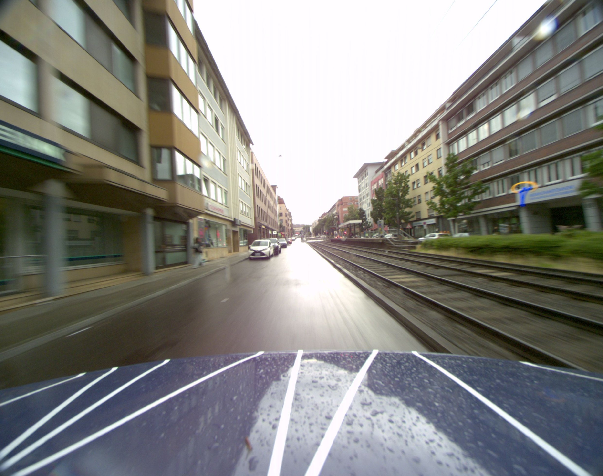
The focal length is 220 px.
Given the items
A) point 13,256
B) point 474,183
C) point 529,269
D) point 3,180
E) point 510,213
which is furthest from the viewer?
point 474,183

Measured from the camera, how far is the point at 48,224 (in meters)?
5.65

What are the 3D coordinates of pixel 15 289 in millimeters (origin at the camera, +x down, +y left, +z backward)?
(1321, 7405, -5704)

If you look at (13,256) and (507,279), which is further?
(507,279)

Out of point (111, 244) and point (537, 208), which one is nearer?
point (111, 244)

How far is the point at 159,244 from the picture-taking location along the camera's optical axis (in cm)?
1032

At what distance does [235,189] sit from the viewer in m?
22.0

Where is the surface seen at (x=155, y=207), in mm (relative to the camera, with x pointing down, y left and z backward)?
(-1187, 5780, -8746)

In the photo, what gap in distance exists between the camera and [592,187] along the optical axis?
41.0ft

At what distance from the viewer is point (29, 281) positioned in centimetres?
594

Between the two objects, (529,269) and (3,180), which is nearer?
(3,180)

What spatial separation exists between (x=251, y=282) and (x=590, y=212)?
23134 millimetres

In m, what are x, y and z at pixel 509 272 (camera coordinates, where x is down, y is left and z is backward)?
(1.21, -7.18, -7.71)

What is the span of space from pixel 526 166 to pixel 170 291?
27.7 metres

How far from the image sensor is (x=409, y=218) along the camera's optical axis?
3600 cm

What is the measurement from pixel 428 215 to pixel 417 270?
30.4m

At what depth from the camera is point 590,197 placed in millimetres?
14987

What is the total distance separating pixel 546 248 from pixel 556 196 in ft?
45.8

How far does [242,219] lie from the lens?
2490cm

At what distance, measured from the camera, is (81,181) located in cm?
603

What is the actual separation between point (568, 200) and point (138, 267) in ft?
99.0

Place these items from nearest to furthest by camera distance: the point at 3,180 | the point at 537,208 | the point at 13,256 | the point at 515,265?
the point at 3,180
the point at 13,256
the point at 515,265
the point at 537,208

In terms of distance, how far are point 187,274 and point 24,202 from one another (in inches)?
218
